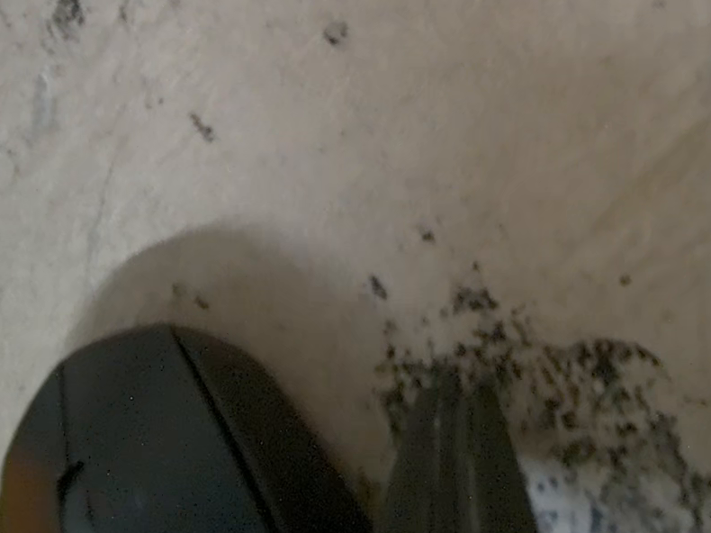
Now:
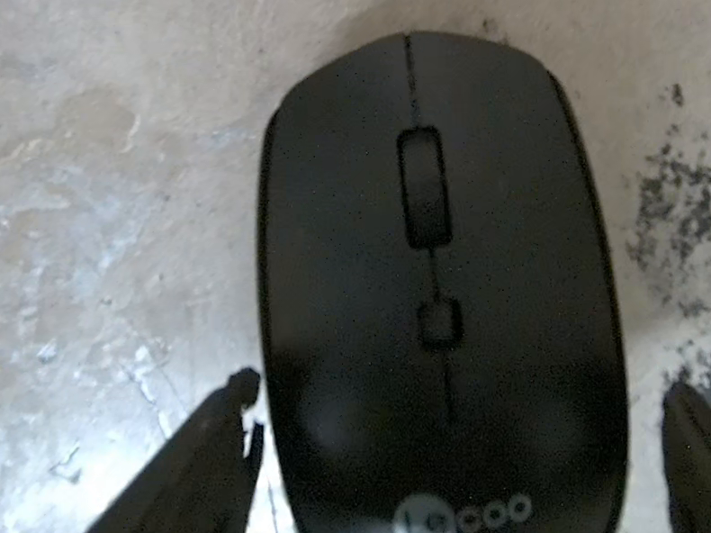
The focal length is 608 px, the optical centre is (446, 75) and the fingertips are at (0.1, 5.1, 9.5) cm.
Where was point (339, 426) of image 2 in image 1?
out of view
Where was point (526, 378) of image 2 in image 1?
out of view
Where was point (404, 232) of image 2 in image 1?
out of view
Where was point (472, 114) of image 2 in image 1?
[111, 432]
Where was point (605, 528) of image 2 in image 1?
out of view
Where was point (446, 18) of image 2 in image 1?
[143, 299]
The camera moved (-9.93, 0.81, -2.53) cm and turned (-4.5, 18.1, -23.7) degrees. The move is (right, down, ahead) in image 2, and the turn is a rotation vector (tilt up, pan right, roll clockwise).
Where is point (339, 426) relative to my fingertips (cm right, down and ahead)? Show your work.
In image 1: out of view, so can't triangulate
Estimated depth ≈ 8.8 cm
Right of the camera ≈ -1.6 cm
Down from the camera ≈ 4.8 cm
From the fingertips = (right, down, depth) - fingertips = (-1.6, 4.8, 8.8) - (0.1, 5.1, 9.5) = (-1.7, -0.3, -0.7) cm
Would closing now pinch that exact spot? yes
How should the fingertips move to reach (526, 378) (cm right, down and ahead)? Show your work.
In image 1: out of view, so can't triangulate
Estimated depth ≈ 9.0 cm
Right of the camera ≈ 1.2 cm
Down from the camera ≈ 4.2 cm
From the fingertips = (right, down, depth) - fingertips = (1.2, 4.2, 9.0) - (0.1, 5.1, 9.5) = (1.1, -0.9, -0.5) cm
Would closing now pinch that exact spot? maybe
